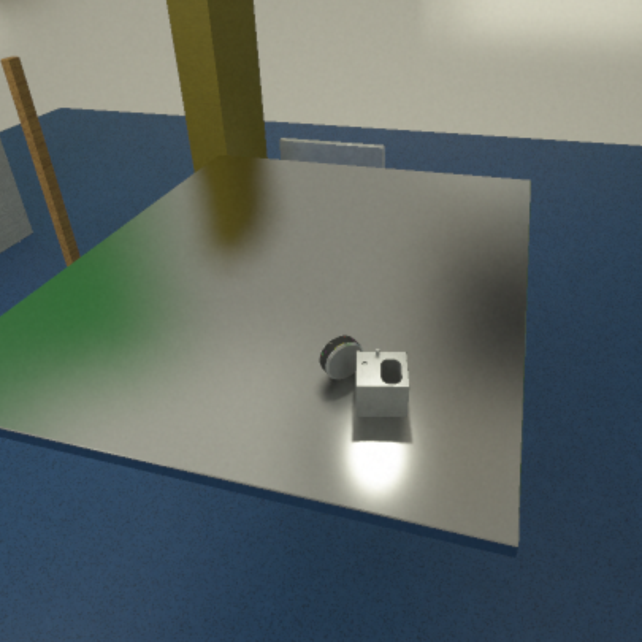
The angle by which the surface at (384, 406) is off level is 90°.
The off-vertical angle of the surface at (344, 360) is 0°.
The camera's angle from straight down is 55°.
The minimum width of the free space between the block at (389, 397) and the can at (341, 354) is 1.4 cm.
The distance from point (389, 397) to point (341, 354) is 13.3 cm.
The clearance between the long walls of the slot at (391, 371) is 3.8 cm.
